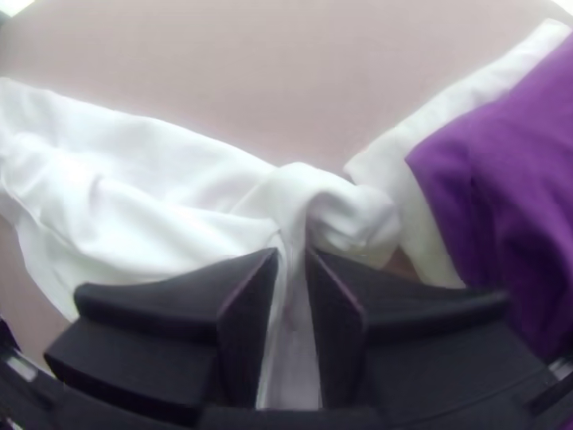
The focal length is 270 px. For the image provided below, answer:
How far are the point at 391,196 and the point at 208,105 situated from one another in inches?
4.95

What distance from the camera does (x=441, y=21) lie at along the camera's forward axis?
0.127 m

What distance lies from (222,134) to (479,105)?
152mm

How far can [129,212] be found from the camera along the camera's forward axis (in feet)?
0.490

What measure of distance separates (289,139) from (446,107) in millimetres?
92

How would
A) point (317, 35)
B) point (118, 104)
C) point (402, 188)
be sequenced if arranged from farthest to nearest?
point (118, 104), point (317, 35), point (402, 188)

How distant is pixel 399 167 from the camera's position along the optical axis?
0.125 metres

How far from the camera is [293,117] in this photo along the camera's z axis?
15.4 centimetres

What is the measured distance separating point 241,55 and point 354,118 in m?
0.085

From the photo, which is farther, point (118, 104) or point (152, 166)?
point (118, 104)

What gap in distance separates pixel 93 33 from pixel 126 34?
0.062 m

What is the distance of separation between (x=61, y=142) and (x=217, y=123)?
140 millimetres

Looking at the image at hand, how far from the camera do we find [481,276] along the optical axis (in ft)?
0.279

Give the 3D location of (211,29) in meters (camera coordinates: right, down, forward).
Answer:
(-0.056, -0.130, 0.157)

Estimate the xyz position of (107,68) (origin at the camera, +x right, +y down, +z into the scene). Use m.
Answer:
(-0.161, -0.123, 0.178)

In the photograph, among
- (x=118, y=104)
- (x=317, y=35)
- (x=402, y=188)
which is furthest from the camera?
(x=118, y=104)

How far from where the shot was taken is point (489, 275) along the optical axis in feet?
0.260

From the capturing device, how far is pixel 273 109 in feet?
0.512

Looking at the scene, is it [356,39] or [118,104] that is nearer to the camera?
[356,39]

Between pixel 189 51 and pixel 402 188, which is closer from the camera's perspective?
pixel 402 188

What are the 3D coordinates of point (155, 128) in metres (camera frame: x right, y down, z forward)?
(-0.082, -0.051, 0.150)

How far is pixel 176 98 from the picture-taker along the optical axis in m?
0.167

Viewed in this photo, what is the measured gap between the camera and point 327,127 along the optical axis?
0.151m
